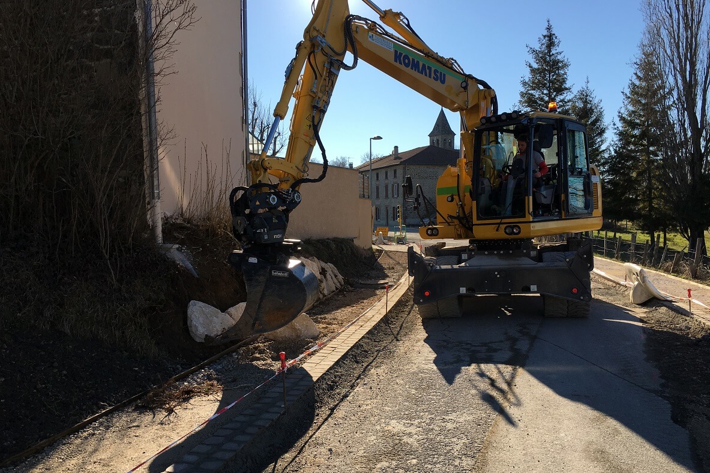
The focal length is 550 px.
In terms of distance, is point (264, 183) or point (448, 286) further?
point (448, 286)

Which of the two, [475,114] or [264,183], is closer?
[264,183]

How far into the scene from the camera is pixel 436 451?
157 inches

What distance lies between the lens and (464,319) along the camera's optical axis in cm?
889

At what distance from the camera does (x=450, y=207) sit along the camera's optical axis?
32.3 ft

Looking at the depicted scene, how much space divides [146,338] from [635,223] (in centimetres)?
3491

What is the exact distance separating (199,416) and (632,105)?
36610 millimetres

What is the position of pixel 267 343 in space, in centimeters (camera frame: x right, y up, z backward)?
(-106, -130, -672)

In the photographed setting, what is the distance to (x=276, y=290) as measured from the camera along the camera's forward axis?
5.76 m

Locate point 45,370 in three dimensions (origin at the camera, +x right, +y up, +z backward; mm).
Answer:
(-2568, -1112, -4597)

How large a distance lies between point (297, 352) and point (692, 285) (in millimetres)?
9609

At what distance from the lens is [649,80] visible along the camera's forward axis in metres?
25.7

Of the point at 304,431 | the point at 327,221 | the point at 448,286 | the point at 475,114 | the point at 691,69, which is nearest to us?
the point at 304,431

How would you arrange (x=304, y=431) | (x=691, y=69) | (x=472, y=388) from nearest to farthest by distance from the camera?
(x=304, y=431)
(x=472, y=388)
(x=691, y=69)

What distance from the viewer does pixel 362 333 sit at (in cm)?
733

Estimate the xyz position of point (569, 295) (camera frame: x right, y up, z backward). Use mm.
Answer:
(3172, -871, -8187)

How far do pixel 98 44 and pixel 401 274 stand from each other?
35.8 feet

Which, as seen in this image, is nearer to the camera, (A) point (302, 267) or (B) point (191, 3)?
(A) point (302, 267)

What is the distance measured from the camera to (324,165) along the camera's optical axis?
6.80 m

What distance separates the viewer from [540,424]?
175 inches

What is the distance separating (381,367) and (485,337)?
1955 millimetres

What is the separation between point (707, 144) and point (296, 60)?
2317 cm

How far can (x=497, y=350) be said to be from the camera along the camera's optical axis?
6826 millimetres
